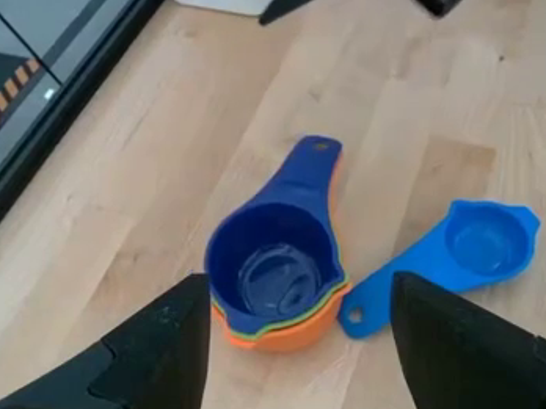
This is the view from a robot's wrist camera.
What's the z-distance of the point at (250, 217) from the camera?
30.7 centimeters

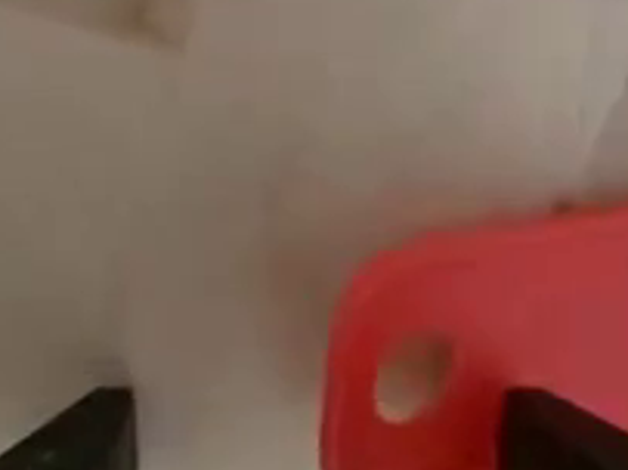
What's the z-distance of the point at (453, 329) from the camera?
10.7 centimeters

